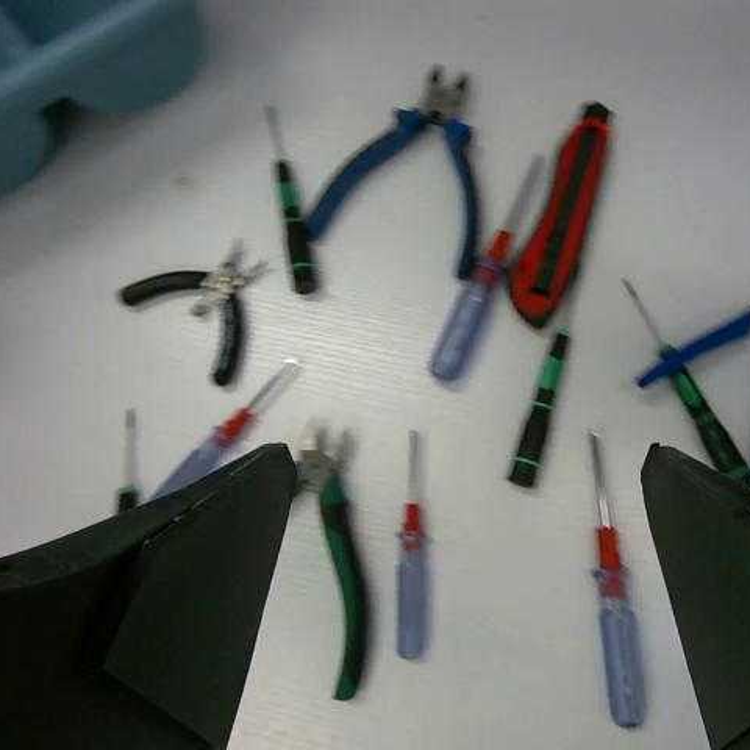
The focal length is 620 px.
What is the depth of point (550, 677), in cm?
33.5
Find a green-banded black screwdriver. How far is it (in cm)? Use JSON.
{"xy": [297, 235], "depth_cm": 39.4}
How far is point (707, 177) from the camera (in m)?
0.400
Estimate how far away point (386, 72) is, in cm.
43.3
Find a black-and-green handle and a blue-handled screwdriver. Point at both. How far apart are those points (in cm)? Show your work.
Black-and-green handle: pixel (335, 507), depth ≈ 35.1 cm
Blue-handled screwdriver: pixel (411, 571), depth ≈ 34.4 cm
Difference in the image plane ≈ 5.6 cm
Depth difference = 35.1 - 34.4 = 0.7 cm
Straight-line distance = √(difference in the image plane² + depth difference²) = √(5.6² + 0.7²) = 5.6 cm
